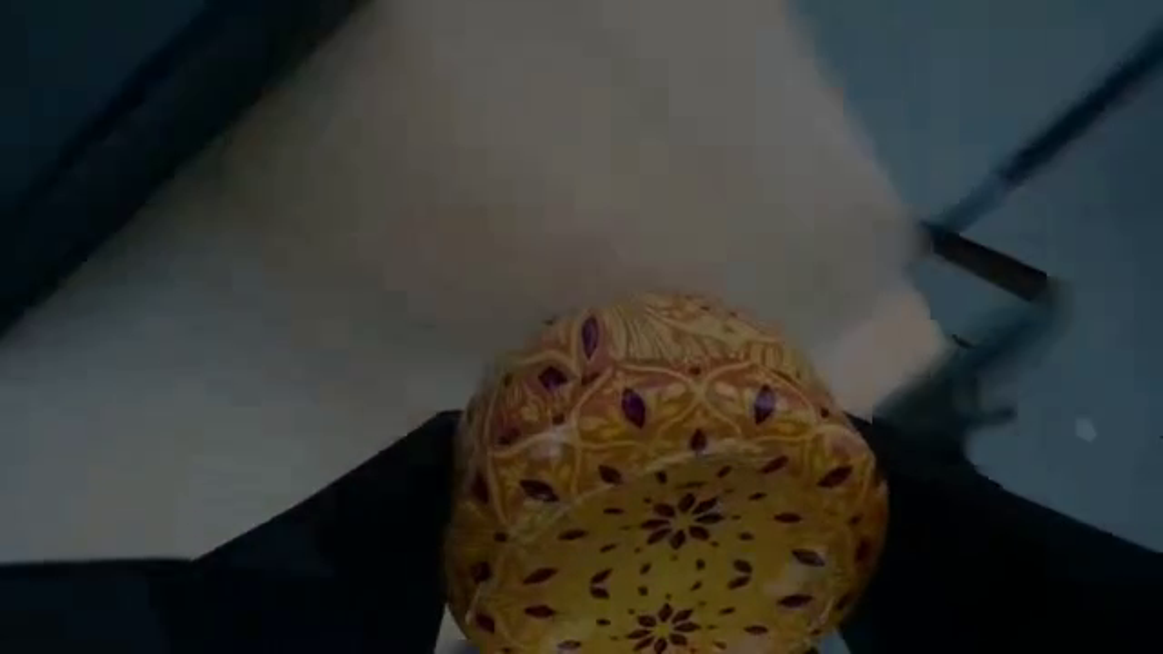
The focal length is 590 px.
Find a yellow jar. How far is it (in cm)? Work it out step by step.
Position in the image: (664, 482)
Endpoints: (455, 474), (880, 474)
Apparent size = 880 − 455 = 425 px
Actual size ≈ 5.5 cm
Distance = focal length × actual size ÷ apparent size = 590 × 5.5 ÷ 425 = 7.6 cm
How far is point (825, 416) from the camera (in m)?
0.073
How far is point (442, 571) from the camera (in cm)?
7.7
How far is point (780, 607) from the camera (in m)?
0.085
